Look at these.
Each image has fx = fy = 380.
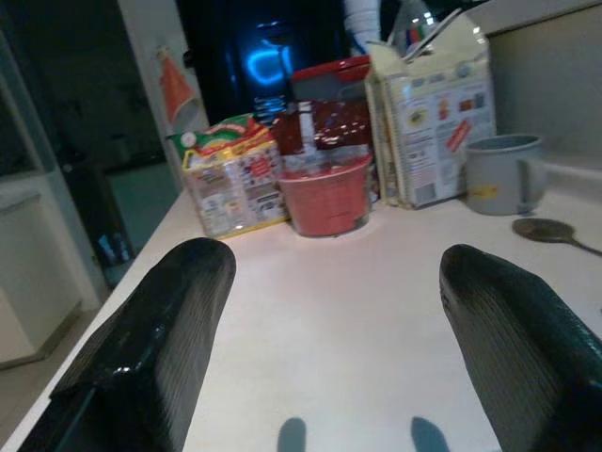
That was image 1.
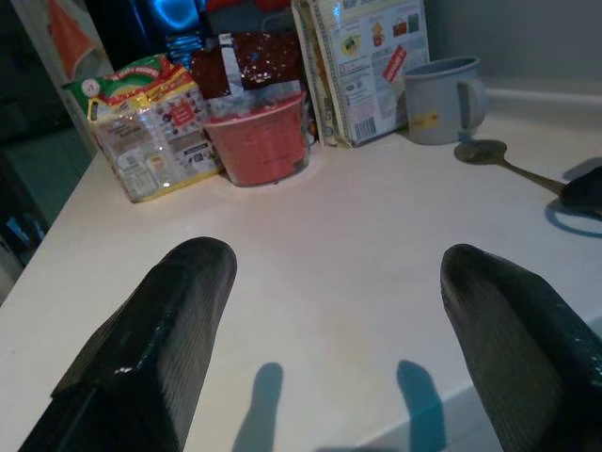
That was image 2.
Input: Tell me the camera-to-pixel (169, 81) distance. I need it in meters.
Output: Roughly 0.495m from the viewpoint.
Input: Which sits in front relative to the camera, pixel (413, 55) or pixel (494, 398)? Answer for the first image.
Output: That would be pixel (494, 398).
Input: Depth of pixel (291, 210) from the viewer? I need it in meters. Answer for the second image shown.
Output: Roughly 0.380m.
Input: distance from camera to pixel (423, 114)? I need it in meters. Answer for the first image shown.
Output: 0.480m, roughly.
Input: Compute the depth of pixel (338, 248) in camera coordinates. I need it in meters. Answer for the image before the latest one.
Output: About 0.457m.
